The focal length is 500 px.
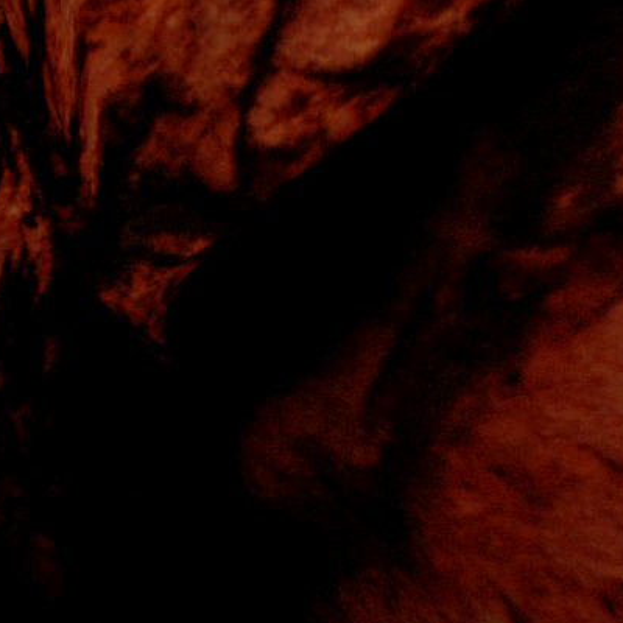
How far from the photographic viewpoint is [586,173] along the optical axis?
12.9ft

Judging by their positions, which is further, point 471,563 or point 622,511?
point 471,563

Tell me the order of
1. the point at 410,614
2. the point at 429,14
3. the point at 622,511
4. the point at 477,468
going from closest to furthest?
the point at 429,14
the point at 622,511
the point at 477,468
the point at 410,614

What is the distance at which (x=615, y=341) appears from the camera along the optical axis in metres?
3.81

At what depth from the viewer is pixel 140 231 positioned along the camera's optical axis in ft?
14.3

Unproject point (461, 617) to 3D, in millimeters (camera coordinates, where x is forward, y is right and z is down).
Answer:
(4454, 1319, 2754)

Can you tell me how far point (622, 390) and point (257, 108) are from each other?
3.39m

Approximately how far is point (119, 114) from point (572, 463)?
4.50 meters

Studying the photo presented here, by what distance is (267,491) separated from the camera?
5915mm

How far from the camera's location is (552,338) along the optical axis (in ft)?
13.2

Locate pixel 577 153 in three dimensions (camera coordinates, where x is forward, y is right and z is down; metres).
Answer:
(3.96, 1.88, -1.12)

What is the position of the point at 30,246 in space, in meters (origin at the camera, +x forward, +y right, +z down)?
(4.97, -2.96, -0.67)

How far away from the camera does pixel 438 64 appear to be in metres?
3.57

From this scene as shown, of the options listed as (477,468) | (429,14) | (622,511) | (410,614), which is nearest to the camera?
(429,14)

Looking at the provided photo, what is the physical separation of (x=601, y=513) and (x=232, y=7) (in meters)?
4.63

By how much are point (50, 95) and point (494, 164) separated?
13.7 ft

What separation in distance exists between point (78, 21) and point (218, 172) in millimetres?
1586

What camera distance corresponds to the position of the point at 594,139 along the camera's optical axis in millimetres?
3900

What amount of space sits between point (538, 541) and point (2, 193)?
6.09 m

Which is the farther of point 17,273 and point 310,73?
point 17,273

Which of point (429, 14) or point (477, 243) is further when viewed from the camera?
point (477, 243)

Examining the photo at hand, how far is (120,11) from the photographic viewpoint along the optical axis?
12.7ft

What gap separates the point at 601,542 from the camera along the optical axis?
3.84 meters
